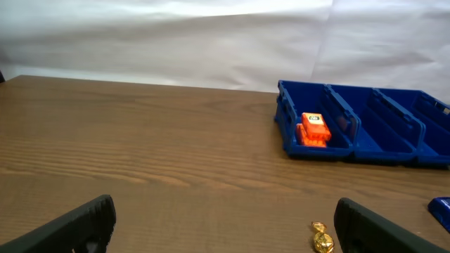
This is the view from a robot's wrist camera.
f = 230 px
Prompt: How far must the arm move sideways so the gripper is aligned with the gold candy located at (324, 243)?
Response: 4.4 in right

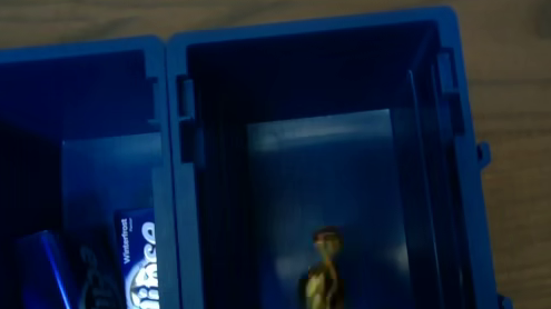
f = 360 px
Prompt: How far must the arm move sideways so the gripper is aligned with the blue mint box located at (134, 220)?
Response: 4.0 in left

